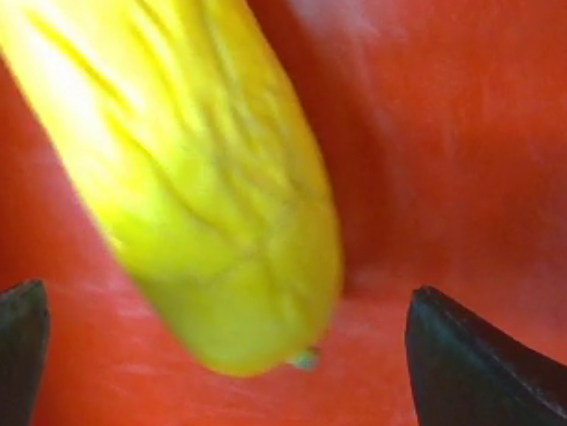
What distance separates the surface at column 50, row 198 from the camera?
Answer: 7.5 inches
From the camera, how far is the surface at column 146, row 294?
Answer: 5.8 inches
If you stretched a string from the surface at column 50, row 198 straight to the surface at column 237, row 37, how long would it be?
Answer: 3.3 inches
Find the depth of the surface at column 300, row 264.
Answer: 5.7 inches
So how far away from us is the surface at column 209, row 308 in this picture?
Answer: 5.7 inches
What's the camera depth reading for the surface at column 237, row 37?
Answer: 5.3 inches
